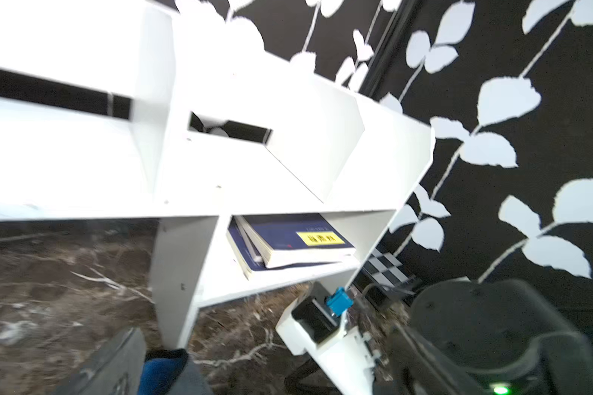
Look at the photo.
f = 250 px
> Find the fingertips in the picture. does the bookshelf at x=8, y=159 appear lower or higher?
Higher
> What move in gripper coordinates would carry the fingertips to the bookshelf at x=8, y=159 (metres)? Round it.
Left by 0.17 m / up by 0.03 m / forward by 0.09 m
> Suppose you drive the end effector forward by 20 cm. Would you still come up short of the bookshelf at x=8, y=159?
Nope
